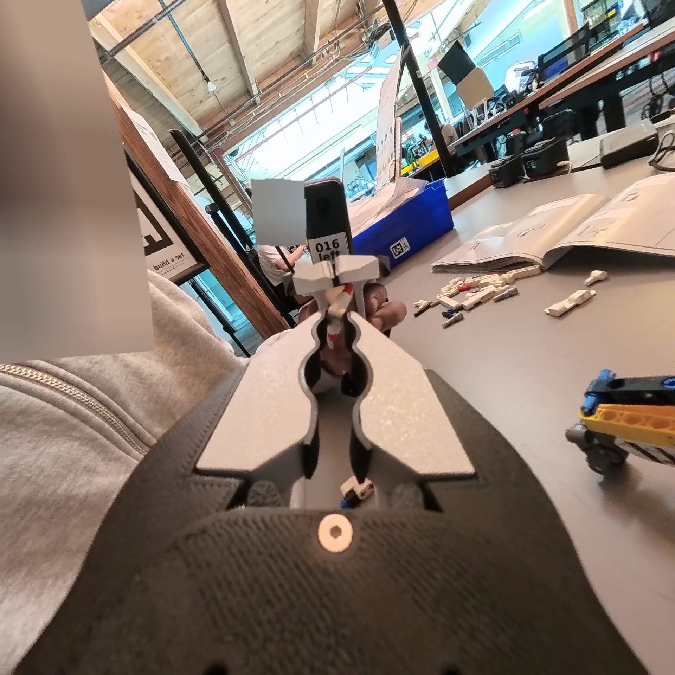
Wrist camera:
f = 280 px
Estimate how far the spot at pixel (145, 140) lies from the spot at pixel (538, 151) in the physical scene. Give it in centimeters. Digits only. 185.5
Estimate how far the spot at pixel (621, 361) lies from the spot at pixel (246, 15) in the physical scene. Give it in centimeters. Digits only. 549.5
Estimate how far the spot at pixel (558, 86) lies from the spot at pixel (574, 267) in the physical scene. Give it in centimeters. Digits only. 252.5
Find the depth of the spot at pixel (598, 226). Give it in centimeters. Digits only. 26.6
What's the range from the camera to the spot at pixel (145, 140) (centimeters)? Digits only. 152.2
